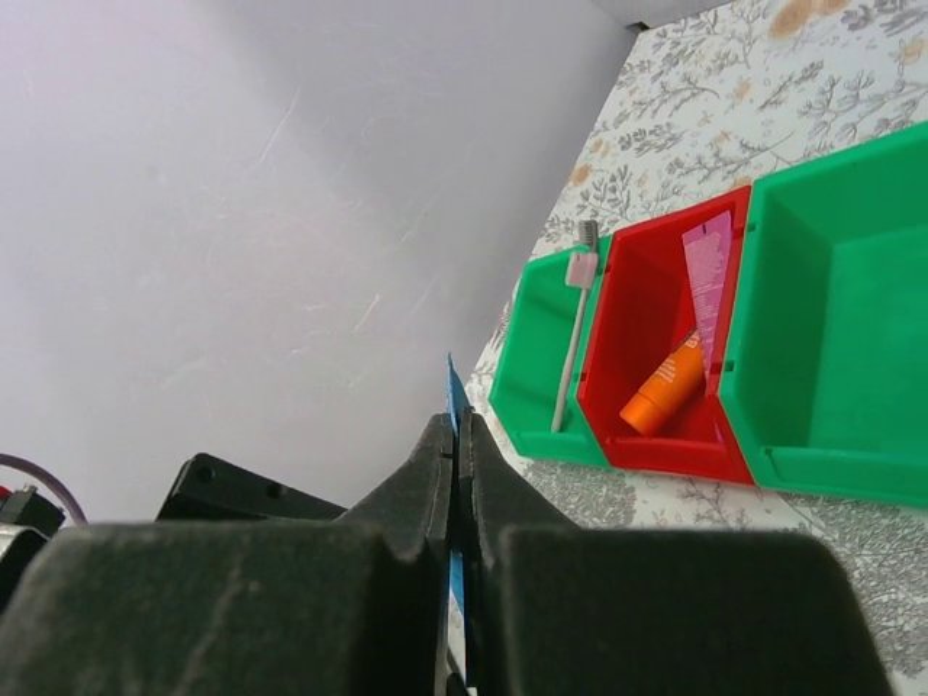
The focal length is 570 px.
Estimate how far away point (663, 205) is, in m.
0.537
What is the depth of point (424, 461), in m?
0.108
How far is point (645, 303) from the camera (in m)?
0.452
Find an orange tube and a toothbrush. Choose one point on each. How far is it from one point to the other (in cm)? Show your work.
Orange tube: at (674, 380), depth: about 40.1 cm
Toothbrush: at (582, 268), depth: about 45.4 cm
Offset across the image: about 10.2 cm
Depth offset = 45.4 - 40.1 = 5.3 cm
Distance = sqrt(offset across the image^2 + depth offset^2) = sqrt(10.2^2 + 5.3^2) = 11.5 cm
